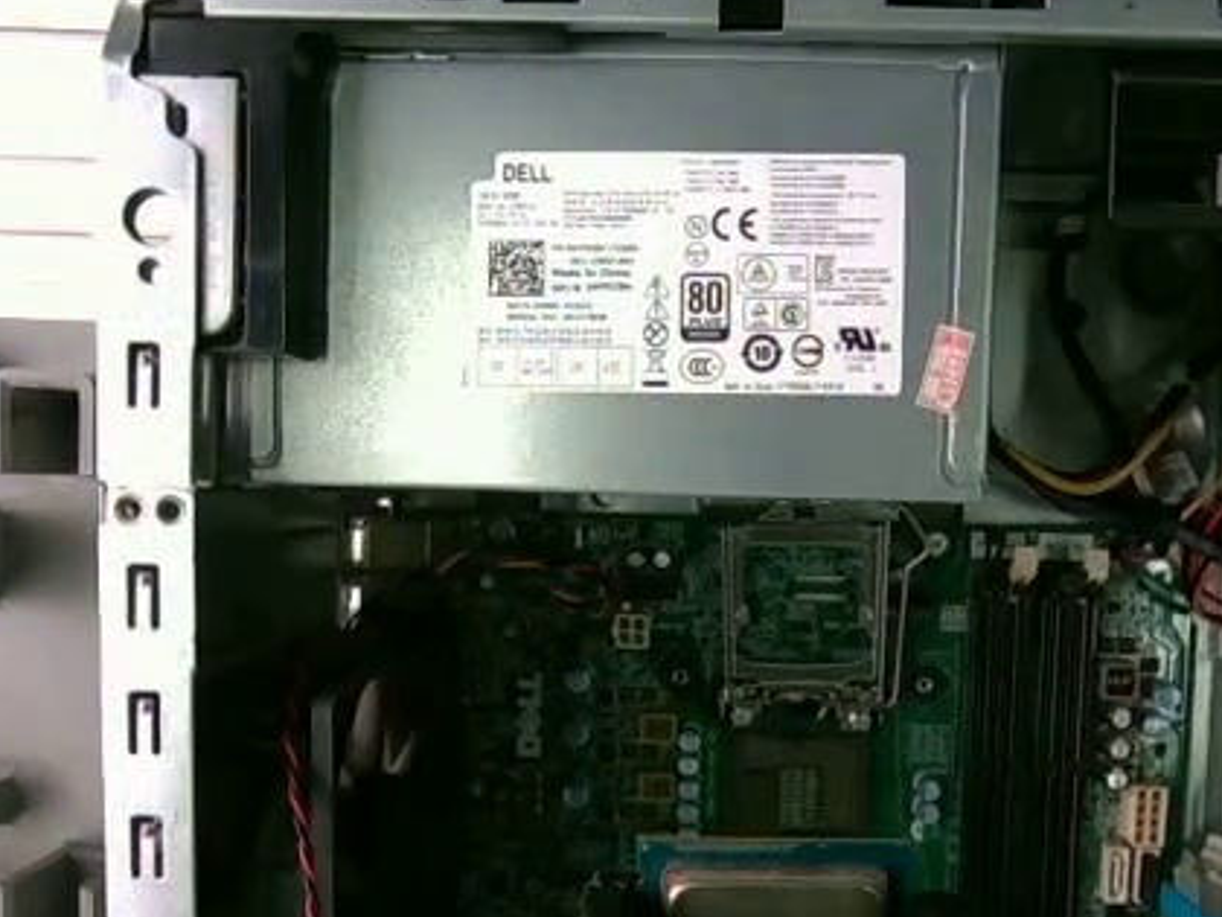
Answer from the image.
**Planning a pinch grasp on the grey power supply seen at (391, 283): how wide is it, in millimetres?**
77 mm

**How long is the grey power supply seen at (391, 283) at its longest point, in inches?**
4.7 in

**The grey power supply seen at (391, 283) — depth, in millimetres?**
208 mm

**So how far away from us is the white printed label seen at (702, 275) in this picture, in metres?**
0.207 m

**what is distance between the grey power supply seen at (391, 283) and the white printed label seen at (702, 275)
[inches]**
2.2 in

